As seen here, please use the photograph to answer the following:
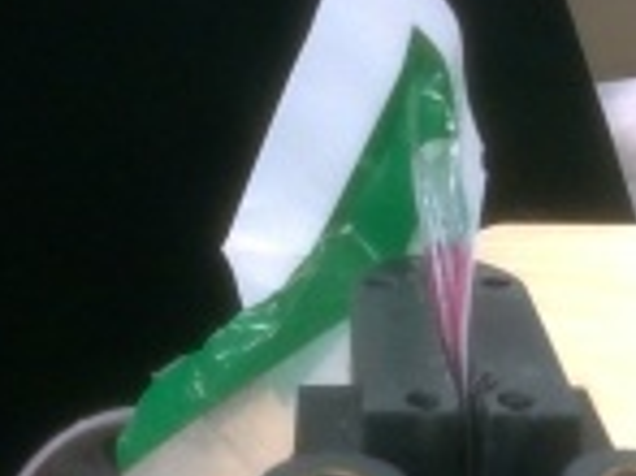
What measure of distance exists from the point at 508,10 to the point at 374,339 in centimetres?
129.9

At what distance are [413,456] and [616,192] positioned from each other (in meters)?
1.41

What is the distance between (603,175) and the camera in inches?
55.43

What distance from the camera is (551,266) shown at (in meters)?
0.63

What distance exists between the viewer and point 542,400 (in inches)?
3.19

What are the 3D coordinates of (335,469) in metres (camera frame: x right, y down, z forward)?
(0.001, 0.018, 0.074)

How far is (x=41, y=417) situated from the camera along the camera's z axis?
1.23 metres

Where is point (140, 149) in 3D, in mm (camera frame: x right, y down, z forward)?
(-235, -117, 1263)

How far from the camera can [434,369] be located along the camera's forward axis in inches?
3.47

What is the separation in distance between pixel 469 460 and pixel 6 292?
1188 millimetres

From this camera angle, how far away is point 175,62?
127.6 cm

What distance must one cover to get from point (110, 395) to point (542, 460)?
1241mm

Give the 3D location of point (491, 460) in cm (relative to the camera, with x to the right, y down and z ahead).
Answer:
(1.5, 1.9, 7.9)

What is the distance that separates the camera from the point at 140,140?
1263 mm

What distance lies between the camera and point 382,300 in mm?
105

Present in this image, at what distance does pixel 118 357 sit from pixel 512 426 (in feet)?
4.04

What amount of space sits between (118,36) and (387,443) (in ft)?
4.02

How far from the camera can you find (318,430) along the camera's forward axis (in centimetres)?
8.7
